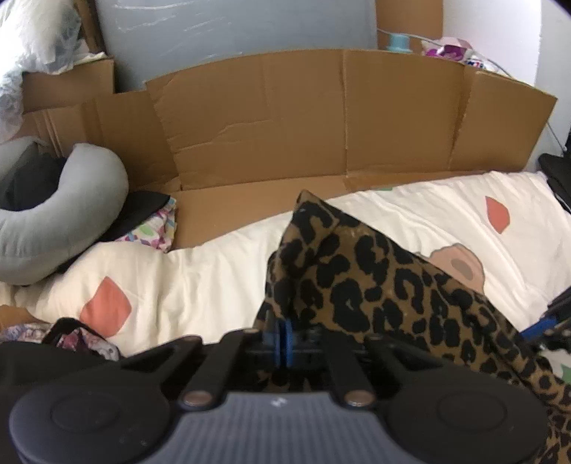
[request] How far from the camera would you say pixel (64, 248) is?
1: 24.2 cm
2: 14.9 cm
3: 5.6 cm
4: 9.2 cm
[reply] 1
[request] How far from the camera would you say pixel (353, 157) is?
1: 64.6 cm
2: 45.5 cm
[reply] 2
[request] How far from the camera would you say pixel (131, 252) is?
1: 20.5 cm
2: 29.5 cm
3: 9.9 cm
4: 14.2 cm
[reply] 2
